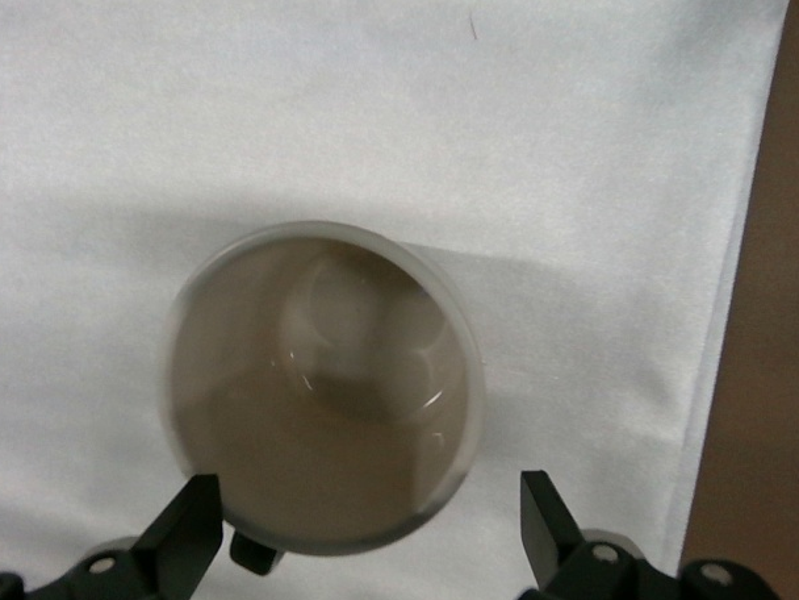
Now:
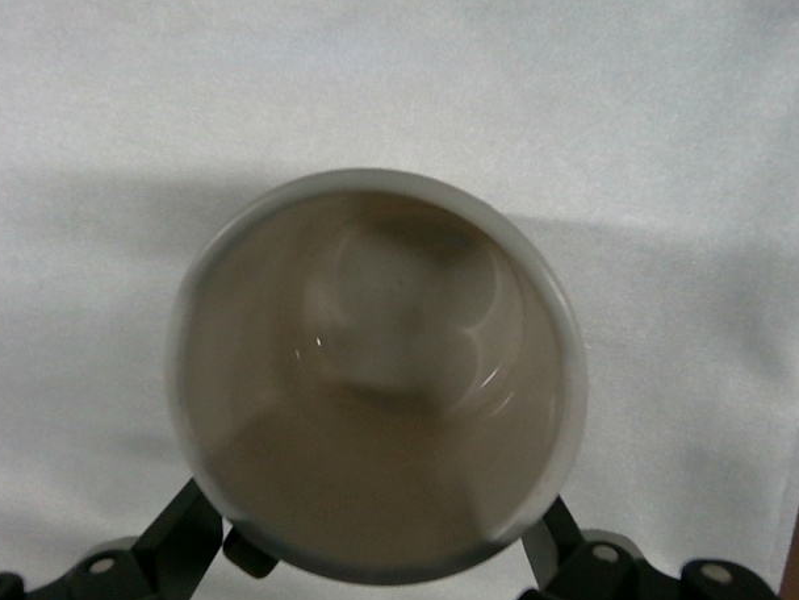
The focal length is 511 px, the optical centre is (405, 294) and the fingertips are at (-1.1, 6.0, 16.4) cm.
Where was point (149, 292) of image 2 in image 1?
[136, 313]
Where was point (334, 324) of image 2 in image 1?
[305, 340]
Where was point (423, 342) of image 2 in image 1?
[382, 358]
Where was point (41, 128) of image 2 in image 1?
[50, 169]
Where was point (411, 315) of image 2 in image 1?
[372, 335]
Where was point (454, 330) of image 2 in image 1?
[408, 350]
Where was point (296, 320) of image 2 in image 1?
[272, 336]
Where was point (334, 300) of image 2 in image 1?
[306, 321]
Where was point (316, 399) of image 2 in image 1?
[290, 401]
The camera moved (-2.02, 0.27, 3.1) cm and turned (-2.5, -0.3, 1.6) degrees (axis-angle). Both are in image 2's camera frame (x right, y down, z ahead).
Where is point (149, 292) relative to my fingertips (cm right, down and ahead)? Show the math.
Match in image 1: (136, 313)
Lens distortion: small
Corrected for the turn = (136, 313) rotated by (2.5, 0.3, -1.6) degrees = (140, 298)
Parallax in x = 140 - 149 = -9 px, too small to triangulate
Estimated depth ≈ 20.4 cm
Right of the camera = (x - centre x) * depth / focal length = (149 - 405) * 20.4 / 511 = -10.2 cm
Down from the camera = (y - centre y) * depth / focal length = (292 - 294) * 20.4 / 511 = -0.1 cm
Offset = (right, down, depth) - fingertips = (-10.2, -0.1, 20.4) - (-1.1, 6.0, 16.4) = (-9.1, -6.1, 4.0) cm
Between the fingers? no
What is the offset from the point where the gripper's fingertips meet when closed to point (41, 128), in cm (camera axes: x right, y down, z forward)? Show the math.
Match in image 1: (50, 169)
Lens distortion: small
Corrected for the turn = (50, 169) rotated by (2.5, 0.3, -1.6) degrees = (46, 156)
Parallax in y = 156 - 128 = 28 px
Pixels from centre = 156 - 294 = -138 px
Depth = (focal length * move down - pixels from centre * move ahead) / parallax = (511 * 0.27 - (-138) * 3.1) / 28 = (137.97 - (-427.8)) / 28 = 565.77 / 28 = 20.2 cm
Right of the camera ≈ -14.6 cm
Down from the camera ≈ -6.7 cm
Offset = (right, down, depth) - fingertips = (-14.6, -6.7, 20.2) - (-1.1, 6.0, 16.4) = (-13.5, -12.7, 3.8) cm
Between the fingers? no
